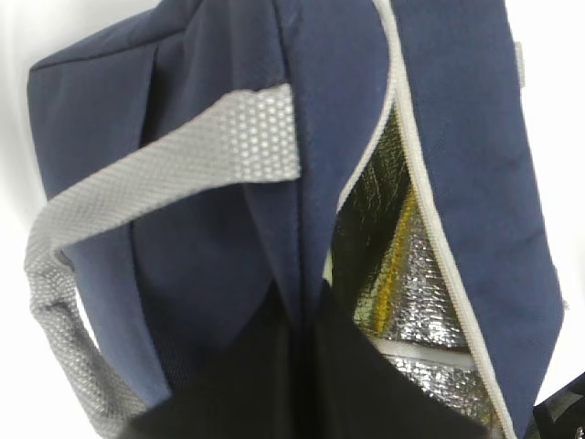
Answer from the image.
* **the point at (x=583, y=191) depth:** 0.45 meters.
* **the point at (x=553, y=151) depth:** 0.43 meters.
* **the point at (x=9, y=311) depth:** 0.25 meters.
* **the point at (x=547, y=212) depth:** 0.43 meters.
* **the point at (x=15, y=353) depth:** 0.25 meters.
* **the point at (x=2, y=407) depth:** 0.25 meters.
